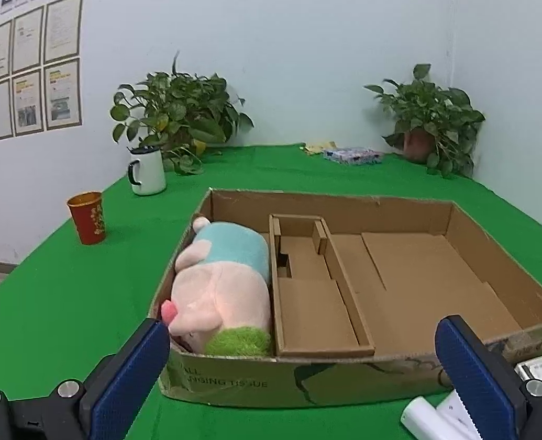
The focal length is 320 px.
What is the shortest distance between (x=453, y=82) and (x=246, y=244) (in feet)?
4.170

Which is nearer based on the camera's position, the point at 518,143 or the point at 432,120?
the point at 518,143

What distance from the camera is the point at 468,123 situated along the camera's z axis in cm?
97.8

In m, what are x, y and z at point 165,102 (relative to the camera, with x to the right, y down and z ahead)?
(-0.378, -0.412, 1.046)

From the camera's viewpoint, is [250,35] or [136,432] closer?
[136,432]

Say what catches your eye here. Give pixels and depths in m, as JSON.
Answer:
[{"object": "shallow cardboard box", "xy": [496, 252], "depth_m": 0.394}, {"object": "small packet", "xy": [351, 155], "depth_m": 1.060}, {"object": "white mug", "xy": [147, 171], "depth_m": 0.750}, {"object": "pink plush toy", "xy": [222, 286], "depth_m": 0.279}, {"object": "red cup", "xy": [89, 218], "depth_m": 0.521}]

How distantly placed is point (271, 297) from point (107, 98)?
52.42 inches

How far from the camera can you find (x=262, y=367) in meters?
0.230

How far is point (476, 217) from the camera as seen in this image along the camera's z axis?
2.252 ft

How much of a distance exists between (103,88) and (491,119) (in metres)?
1.568

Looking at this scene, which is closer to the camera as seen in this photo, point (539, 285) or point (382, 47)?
point (539, 285)

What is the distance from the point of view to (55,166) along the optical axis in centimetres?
134.6

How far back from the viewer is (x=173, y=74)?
1192mm

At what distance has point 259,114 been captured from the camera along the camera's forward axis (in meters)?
1.275

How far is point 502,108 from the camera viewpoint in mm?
819

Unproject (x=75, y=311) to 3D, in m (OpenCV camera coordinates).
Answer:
(-0.272, 0.123, 0.372)

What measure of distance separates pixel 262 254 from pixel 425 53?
4.167 feet

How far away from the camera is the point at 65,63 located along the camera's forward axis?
3.788 ft
